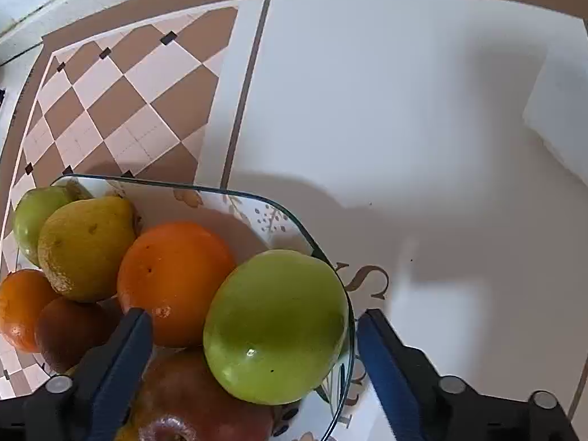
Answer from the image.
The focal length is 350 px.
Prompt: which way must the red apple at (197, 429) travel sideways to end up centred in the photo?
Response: Right

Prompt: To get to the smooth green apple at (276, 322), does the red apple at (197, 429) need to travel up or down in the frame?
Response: Up

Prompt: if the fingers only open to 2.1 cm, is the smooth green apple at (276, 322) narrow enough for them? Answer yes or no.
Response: No

